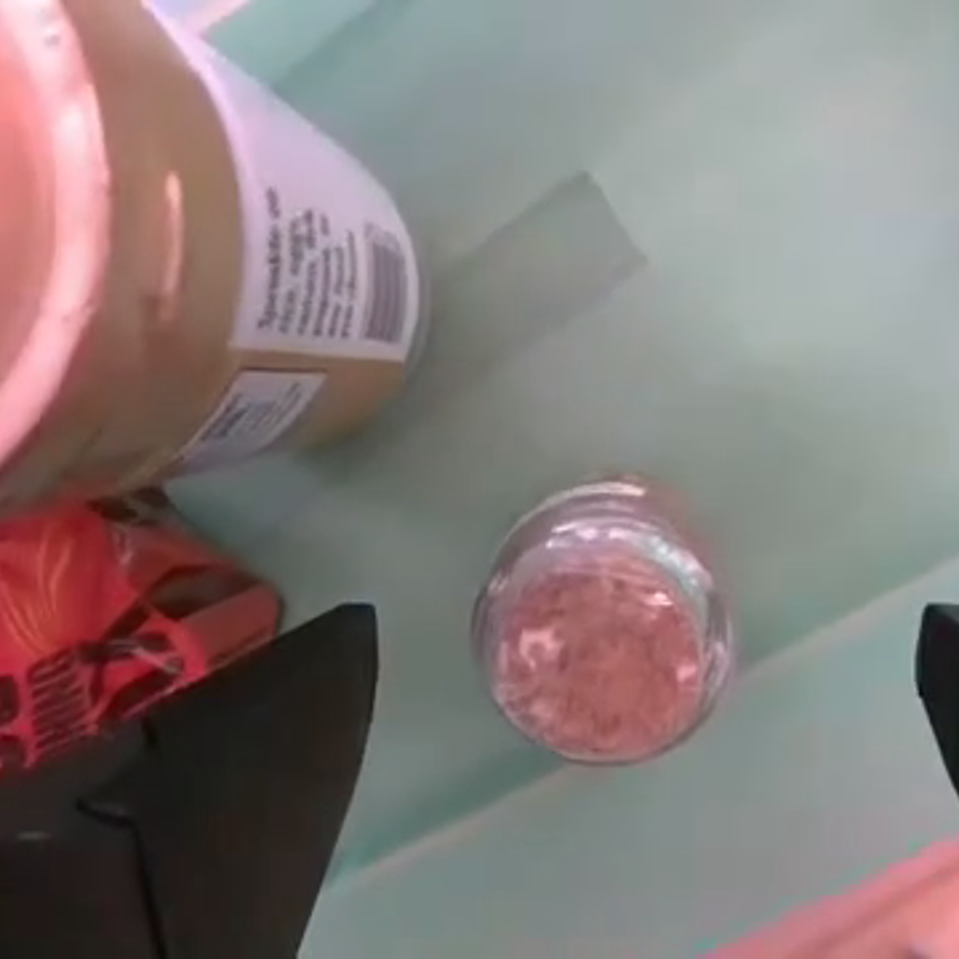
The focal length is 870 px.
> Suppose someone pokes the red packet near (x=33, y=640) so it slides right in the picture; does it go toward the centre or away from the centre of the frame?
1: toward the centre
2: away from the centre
1
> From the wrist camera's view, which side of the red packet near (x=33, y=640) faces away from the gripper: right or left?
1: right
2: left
2
